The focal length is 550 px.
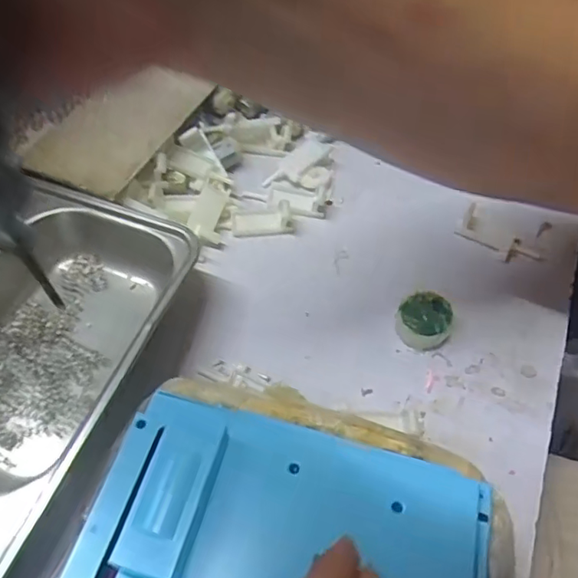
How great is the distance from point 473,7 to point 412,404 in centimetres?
20.7

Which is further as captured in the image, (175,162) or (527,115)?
(175,162)

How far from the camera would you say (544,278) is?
0.37m

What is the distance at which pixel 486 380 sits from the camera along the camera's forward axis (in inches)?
12.83

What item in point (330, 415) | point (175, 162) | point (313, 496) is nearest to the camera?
point (313, 496)

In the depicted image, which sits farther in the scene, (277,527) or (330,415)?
(330,415)

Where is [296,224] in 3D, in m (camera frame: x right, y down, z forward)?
(0.005, -0.045, 0.384)

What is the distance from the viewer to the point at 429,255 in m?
0.39

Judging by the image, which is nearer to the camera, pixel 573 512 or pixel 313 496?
pixel 313 496

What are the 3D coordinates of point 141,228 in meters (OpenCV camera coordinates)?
(-0.087, -0.036, 0.328)

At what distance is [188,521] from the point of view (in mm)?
207

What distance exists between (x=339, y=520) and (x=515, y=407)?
0.480 feet

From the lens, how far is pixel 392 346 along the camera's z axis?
1.102 feet

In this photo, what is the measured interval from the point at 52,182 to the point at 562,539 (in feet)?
1.23

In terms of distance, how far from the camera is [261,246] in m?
0.37

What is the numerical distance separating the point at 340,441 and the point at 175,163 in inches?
9.04

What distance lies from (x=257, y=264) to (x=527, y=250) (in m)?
0.18

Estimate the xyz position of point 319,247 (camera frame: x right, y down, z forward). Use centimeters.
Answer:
(2.1, -2.8, 37.8)

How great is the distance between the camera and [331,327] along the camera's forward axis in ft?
1.11

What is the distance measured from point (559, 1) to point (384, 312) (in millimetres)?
189

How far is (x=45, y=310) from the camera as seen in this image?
0.33 meters

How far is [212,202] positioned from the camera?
37.9cm

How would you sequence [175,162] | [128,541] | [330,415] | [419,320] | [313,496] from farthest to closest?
1. [175,162]
2. [419,320]
3. [330,415]
4. [313,496]
5. [128,541]
